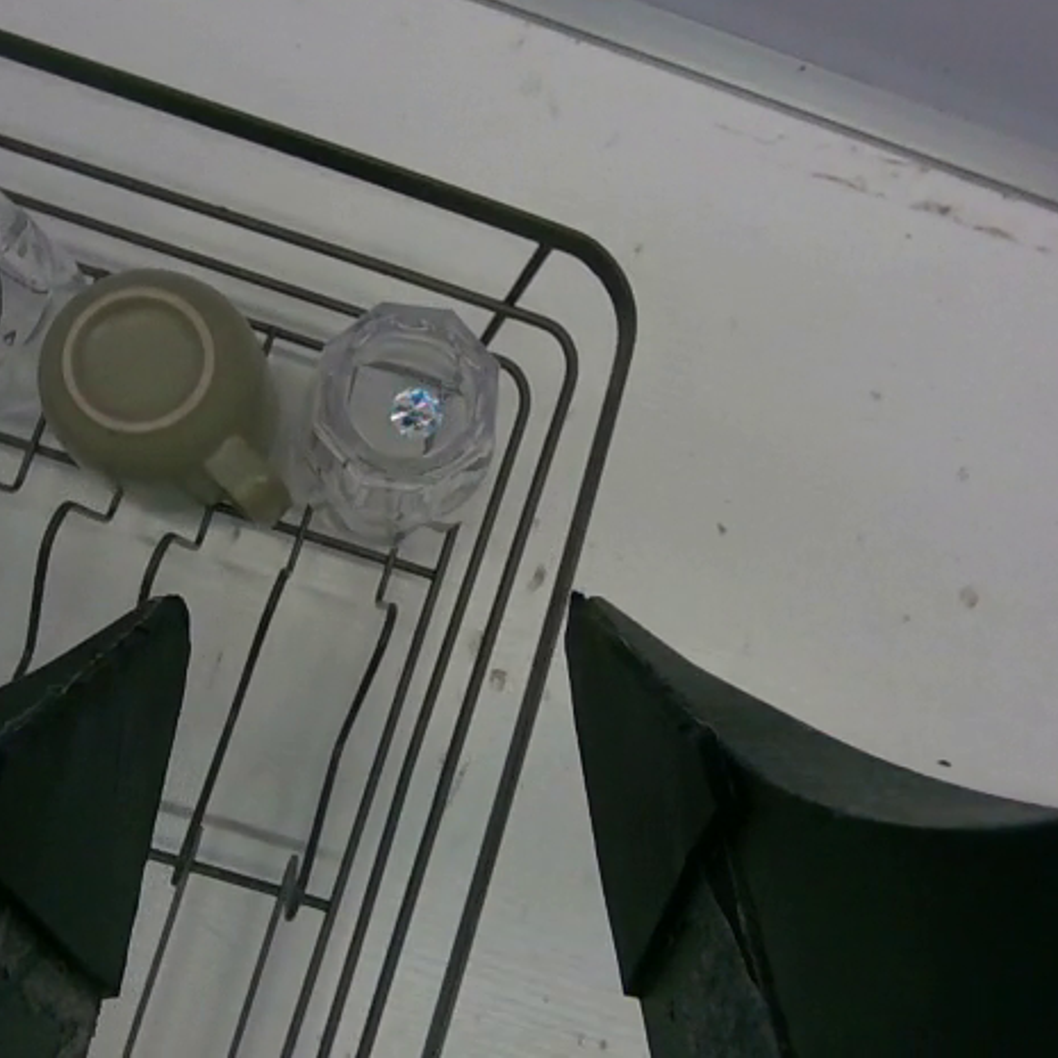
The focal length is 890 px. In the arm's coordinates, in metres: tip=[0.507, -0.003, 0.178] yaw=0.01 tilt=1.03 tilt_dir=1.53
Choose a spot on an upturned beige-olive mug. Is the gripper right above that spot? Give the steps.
Upturned beige-olive mug: at (155, 387)
Where the gripper would land: (353, 676)
Error right in the picture ≈ -0.054 m
Error up in the picture ≈ 0.074 m
Picture right, in the arm's axes = (cos(yaw), sin(yaw)) = (cos(0.01), sin(0.01)) = (1.000, 0.010)
Picture up, in the arm's axes = (-sin(yaw), cos(yaw)) = (-0.010, 1.000)
Move = error right * picture right + error up * picture up = -0.054 * (1.000, 0.010) + 0.074 * (-0.010, 1.000) = (-0.055, 0.073) m
Goal = tip + move = (0.507, -0.003) + (-0.055, 0.073) = (0.452, 0.070) m
Length of the move = sqrt((-0.055)^2 + 0.073^2) = 0.091 m
Lined up (within 0.02 m)? 0.091 >= 0.02, so no
